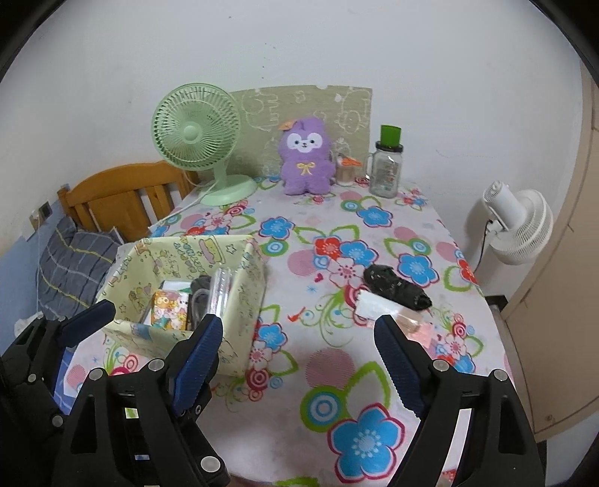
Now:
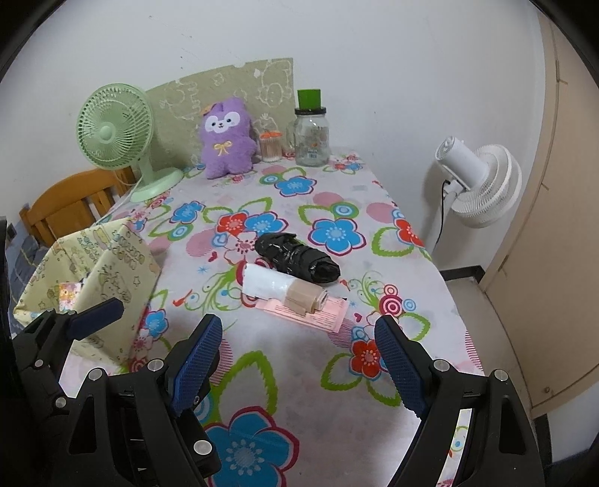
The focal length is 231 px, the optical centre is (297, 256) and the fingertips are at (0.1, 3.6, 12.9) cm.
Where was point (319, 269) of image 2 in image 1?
[421, 300]
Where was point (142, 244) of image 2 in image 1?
[260, 261]
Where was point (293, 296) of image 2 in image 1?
[400, 320]
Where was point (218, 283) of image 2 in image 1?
[329, 303]
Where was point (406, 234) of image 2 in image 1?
[466, 273]
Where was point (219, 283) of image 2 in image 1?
[330, 303]
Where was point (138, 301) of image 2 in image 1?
[255, 315]
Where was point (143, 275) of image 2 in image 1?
[259, 291]
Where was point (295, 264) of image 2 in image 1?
[399, 294]
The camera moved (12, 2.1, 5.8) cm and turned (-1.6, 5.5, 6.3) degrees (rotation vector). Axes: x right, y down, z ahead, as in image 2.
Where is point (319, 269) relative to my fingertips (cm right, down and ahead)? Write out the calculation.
Same point in image 1: (421, 300)
Lens distortion: too large to triangulate
Depth ≈ 22.9 cm
Right of the camera = (x - centre x) * depth / focal length = (319 - 297) * 22.9 / 231 = 2.2 cm
Down from the camera = (y - centre y) * depth / focal length = (269 - 256) * 22.9 / 231 = 1.3 cm
From the fingertips = (right, down, depth) - fingertips = (2.2, 1.3, 22.9) - (0.1, 3.6, 12.9) = (2.1, -2.3, 10.0) cm
Between the fingers? no
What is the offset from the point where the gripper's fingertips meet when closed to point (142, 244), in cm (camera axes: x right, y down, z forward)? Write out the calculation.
Same point in image 1: (260, 261)
Lens distortion: too large to triangulate
Depth ≈ 24.8 cm
Right of the camera ≈ -20.0 cm
Down from the camera ≈ -1.6 cm
From the fingertips = (right, down, depth) - fingertips = (-20.0, -1.6, 24.8) - (0.1, 3.6, 12.9) = (-20.1, -5.2, 11.9) cm
Between the fingers? no
